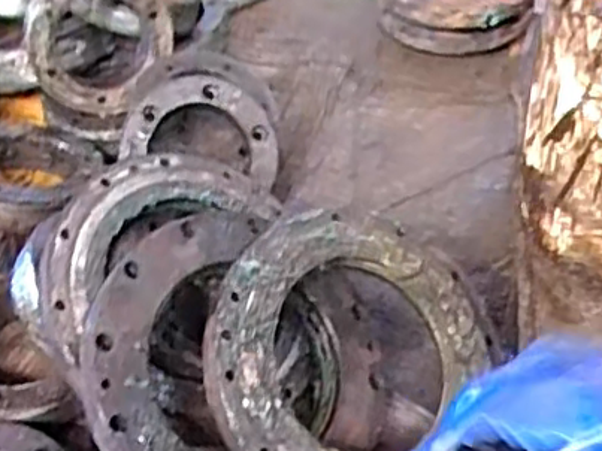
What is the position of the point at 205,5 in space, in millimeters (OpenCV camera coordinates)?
(-116, -266, 1029)

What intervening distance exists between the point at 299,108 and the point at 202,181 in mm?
271

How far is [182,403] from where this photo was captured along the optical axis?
657mm

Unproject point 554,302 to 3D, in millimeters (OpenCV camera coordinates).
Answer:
(232, 70, 793)

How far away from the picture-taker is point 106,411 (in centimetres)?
59.1

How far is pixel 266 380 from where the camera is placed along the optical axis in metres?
0.617

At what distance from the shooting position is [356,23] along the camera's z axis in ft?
3.575

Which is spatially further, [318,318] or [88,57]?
[88,57]

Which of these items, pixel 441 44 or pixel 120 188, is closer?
pixel 120 188

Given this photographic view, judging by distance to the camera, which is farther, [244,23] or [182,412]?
[244,23]

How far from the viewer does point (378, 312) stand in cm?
78.8

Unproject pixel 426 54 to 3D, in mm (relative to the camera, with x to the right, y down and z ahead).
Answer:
(151, -206, 1037)

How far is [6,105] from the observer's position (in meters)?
0.935

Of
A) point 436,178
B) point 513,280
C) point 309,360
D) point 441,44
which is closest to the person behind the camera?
point 309,360

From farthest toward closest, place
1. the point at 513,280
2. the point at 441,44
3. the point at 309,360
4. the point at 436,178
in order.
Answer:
the point at 441,44, the point at 436,178, the point at 513,280, the point at 309,360

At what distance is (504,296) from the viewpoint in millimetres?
803

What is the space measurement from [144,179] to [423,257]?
23.9 cm

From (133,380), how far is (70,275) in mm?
100

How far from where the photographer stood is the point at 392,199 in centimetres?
88.4

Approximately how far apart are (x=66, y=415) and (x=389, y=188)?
396 millimetres

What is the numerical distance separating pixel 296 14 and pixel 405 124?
25.4cm

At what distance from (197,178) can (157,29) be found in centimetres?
24.1

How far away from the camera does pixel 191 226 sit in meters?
0.662
